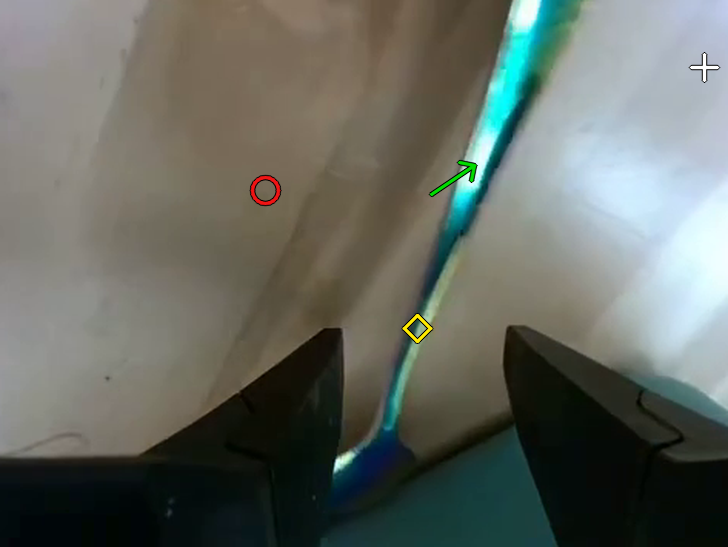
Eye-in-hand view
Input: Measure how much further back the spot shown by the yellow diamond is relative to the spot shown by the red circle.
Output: about 0.032 metres
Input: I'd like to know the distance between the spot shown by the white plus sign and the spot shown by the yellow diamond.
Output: about 0.092 metres
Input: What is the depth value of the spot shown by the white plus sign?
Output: about 0.112 metres
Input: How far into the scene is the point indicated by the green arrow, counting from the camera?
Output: about 0.109 metres
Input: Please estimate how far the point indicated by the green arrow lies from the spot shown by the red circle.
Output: about 0.045 metres
